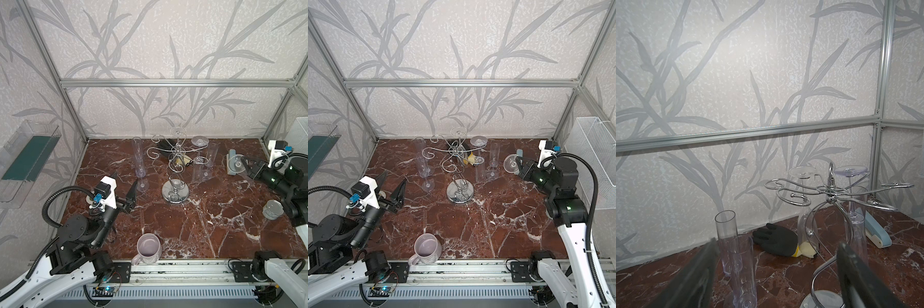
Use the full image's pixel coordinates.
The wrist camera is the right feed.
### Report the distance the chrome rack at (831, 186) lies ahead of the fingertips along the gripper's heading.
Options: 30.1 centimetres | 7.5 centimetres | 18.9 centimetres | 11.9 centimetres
18.9 centimetres

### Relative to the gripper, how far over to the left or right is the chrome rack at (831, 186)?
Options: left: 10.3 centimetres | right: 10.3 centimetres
right: 10.3 centimetres

